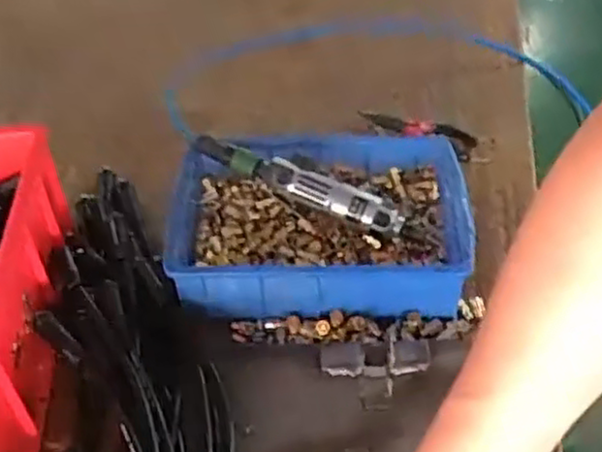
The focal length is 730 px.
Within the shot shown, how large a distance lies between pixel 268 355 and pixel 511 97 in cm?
59.1

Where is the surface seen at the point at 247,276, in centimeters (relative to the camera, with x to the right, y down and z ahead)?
(-5.0, 4.7, 68.2)

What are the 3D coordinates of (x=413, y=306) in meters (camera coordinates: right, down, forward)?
(0.110, 0.078, 0.713)

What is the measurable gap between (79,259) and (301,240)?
0.748 ft

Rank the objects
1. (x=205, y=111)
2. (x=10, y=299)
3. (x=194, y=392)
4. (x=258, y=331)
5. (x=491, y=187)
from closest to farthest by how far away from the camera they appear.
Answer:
(x=10, y=299)
(x=258, y=331)
(x=194, y=392)
(x=491, y=187)
(x=205, y=111)

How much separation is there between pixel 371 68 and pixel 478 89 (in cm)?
17.7

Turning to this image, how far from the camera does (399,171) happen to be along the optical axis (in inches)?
32.19

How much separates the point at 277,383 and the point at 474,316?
20.7 centimetres

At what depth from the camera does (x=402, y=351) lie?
2.247 feet

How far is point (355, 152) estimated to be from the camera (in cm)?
80.5

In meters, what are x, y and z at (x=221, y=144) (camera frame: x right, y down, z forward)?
(-0.087, -0.090, 0.804)

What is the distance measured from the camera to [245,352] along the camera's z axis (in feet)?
2.321

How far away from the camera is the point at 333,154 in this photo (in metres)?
0.801

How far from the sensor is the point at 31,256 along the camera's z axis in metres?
0.675

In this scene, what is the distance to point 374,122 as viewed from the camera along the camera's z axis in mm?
950

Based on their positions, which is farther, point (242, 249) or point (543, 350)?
point (242, 249)

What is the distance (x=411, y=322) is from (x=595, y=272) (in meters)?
0.355

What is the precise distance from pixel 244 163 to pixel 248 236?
0.081m

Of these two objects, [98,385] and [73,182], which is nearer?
[98,385]

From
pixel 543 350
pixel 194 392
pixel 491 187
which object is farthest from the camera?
pixel 491 187

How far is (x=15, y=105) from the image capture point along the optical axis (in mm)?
1316

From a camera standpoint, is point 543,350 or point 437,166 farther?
point 437,166

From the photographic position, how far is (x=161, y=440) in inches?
24.17
